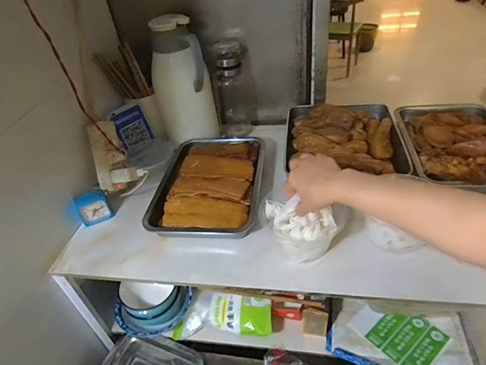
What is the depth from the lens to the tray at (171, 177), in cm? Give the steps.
Edge pixels: (143, 214), (257, 214)
Actual size across the line of sight ≈ 23.8 cm
Apparent size = 257 − 143 = 114 px
Focal length ≈ 340 px
Depth = focal length × actual size / apparent size = 340 × 23.8 / 114 = 71.0 cm
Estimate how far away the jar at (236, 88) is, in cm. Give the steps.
Edge pixels: (225, 40), (244, 135)
Actual size across the line of sight ≈ 24.8 cm
Apparent size = √((244 − 225)² + (135 − 40)²) = 97 px
Depth = focal length × actual size / apparent size = 340 × 24.8 / 97 = 86.9 cm
